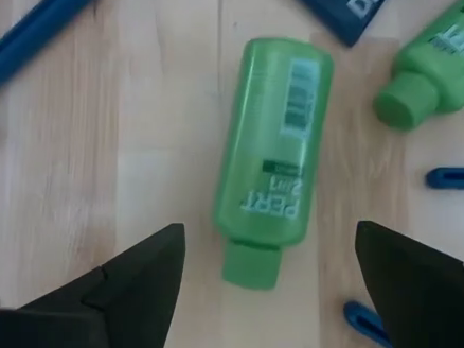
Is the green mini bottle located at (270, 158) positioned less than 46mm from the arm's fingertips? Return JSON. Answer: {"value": true}
